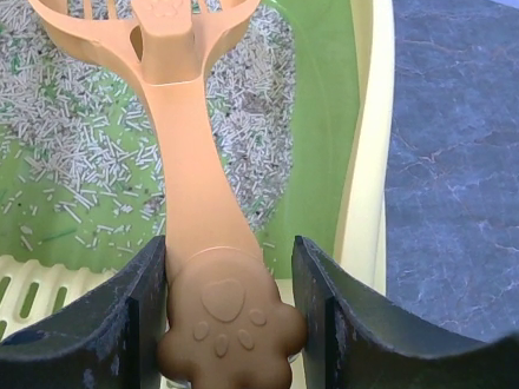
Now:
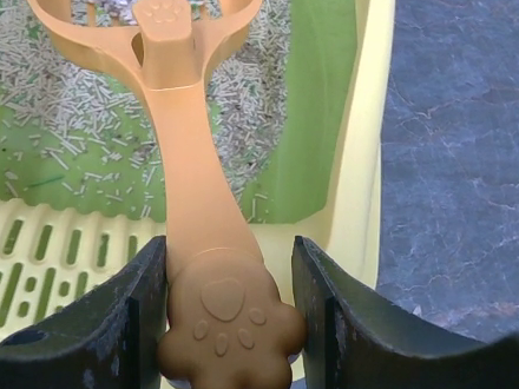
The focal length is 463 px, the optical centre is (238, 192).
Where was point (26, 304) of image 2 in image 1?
hidden
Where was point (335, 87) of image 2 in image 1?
[339, 139]
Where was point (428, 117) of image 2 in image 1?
[432, 161]
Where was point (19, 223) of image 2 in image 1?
[35, 286]
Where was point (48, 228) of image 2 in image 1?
[63, 290]
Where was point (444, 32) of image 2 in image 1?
[445, 77]
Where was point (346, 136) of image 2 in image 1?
[350, 195]
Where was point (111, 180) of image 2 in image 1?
[122, 232]
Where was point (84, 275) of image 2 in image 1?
hidden
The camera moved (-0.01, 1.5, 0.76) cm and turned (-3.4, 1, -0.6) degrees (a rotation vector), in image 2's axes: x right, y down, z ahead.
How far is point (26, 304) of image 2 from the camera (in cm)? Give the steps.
In image 1: hidden, so can't triangulate
Depth ~ 17.6 cm
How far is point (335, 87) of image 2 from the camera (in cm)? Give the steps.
In image 1: (339, 139)
Lens distortion: small
With the camera's turn undone = (339, 139) rotated by (3.4, -1, 0.6) degrees = (332, 112)
Shift in y = 112 - 87 = 25 px
Pixels from centre = 112 - 192 = -80 px
Depth = (focal length * move down - pixels from centre * move ahead) / shift = (463 * 1.5 - (-80) * 0.76) / 25 = (694.5 - (-60.8)) / 25 = 755.3 / 25 = 30.2 cm
